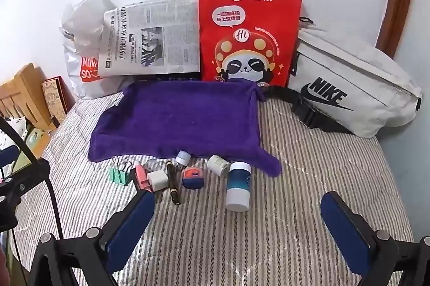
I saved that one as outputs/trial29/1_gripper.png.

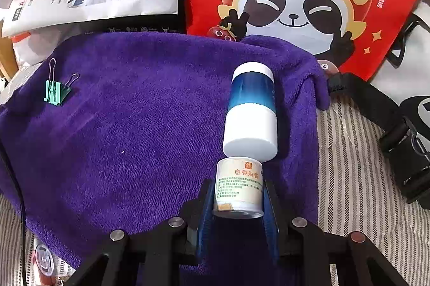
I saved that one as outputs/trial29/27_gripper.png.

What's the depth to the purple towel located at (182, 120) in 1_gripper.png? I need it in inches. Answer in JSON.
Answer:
{"answer_in": 16.7}
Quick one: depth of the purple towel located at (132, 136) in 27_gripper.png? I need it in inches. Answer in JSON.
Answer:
{"answer_in": 5.6}
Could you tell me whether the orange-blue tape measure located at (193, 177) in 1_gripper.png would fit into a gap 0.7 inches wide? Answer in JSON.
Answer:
{"answer": false}
